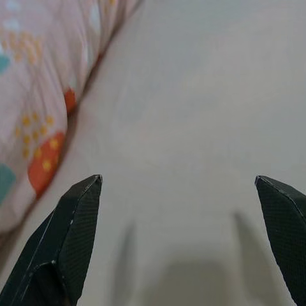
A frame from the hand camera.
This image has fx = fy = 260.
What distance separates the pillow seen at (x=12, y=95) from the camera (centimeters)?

25 cm

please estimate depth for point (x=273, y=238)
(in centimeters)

9 cm

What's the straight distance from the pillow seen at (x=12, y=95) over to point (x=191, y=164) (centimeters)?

18 cm

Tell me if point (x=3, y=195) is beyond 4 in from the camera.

yes

